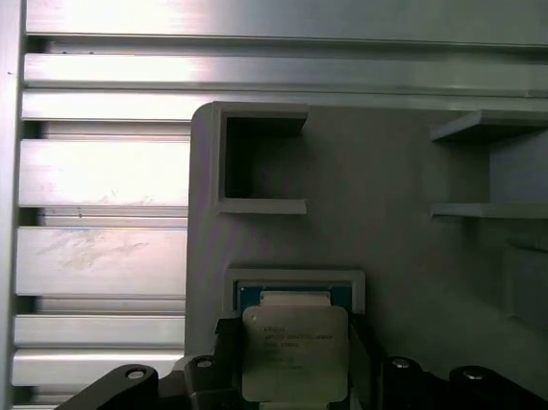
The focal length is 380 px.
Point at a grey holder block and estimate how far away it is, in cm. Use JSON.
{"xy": [517, 151], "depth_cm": 15.3}
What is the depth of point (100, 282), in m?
0.172
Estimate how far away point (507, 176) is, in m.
0.160
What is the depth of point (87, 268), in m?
0.172
